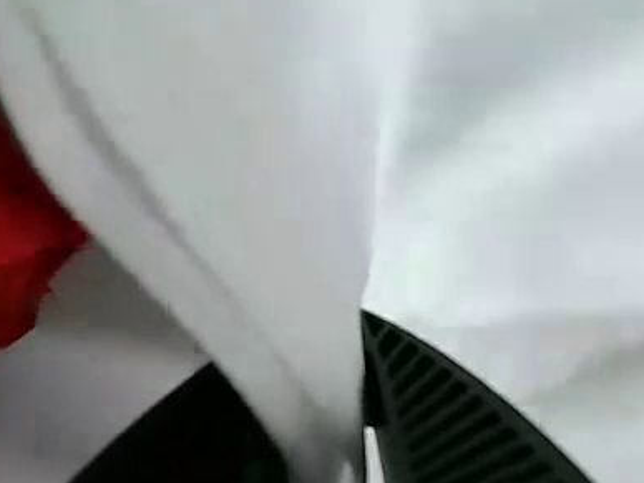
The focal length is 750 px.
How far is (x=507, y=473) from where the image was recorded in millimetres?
103

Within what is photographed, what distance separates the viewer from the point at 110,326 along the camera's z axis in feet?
0.563

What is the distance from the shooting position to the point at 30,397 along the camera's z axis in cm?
18.4

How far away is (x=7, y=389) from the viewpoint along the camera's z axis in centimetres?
18.2

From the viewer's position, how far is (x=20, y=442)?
0.193 meters

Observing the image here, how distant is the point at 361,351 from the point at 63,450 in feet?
0.309

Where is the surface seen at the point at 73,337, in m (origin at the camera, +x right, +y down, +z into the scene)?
(-0.055, 0.021, 0.173)

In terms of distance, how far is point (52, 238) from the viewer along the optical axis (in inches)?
5.45

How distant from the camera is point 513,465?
105 millimetres

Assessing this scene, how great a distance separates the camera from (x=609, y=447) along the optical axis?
23.1 cm

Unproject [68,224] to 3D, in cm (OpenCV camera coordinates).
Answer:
(-4.7, -0.3, 14.5)

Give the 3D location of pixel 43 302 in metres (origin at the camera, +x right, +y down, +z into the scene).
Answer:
(-0.059, 0.013, 0.167)

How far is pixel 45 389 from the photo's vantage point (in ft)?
0.599

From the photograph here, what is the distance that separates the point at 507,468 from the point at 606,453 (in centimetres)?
14.7

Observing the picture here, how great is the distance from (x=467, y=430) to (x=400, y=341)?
0.096 feet
